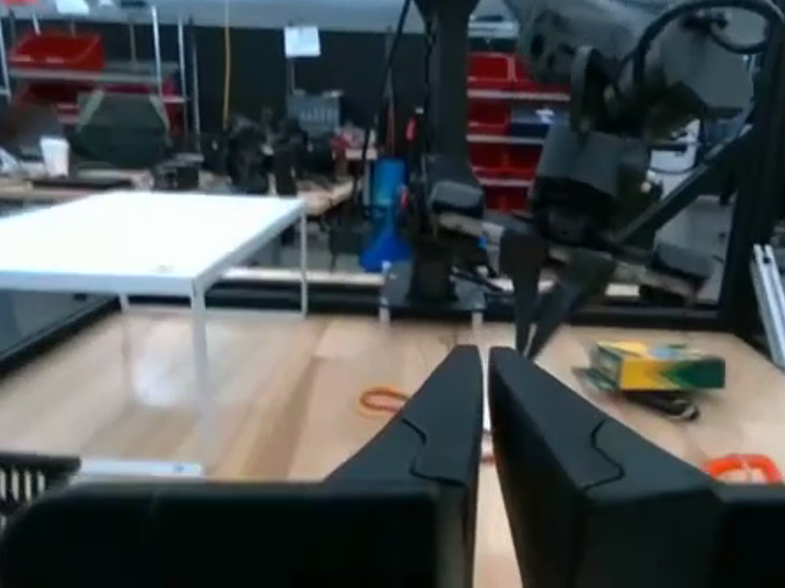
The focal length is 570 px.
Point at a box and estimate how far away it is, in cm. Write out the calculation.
Position in the image: (638, 365)
Edges: (590, 365), (724, 365)
Size in pixels = 724 - 590 = 134 px
Physical size ≈ 11.4 cm
Depth = focal length × physical size / size in pixels = 570 × 11.4 / 134 = 48.5 cm
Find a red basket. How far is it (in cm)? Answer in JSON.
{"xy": [50, 51], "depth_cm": 373.5}
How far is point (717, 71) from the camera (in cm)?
34.1
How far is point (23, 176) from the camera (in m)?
2.084
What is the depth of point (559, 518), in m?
0.065
